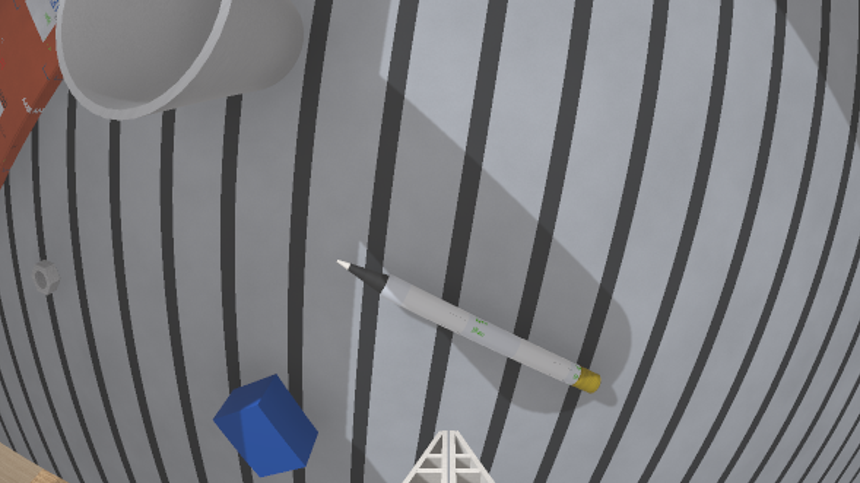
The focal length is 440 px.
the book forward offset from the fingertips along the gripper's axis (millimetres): 55
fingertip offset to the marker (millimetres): right: 13, up: 19 and forward: 56
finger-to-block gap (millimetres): 104
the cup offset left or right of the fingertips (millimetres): left: 113
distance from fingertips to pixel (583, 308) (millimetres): 98
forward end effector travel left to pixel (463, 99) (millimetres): 67
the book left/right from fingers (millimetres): left: 256
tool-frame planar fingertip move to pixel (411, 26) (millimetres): left: 17 and up: 155
